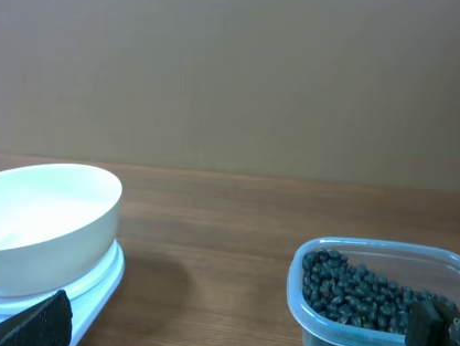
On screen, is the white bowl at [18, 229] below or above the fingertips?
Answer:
Above
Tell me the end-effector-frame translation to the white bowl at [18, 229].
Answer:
Left: 24.6 centimetres, down: 13.2 centimetres, forward: 25.3 centimetres
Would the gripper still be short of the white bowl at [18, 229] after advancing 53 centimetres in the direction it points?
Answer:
No
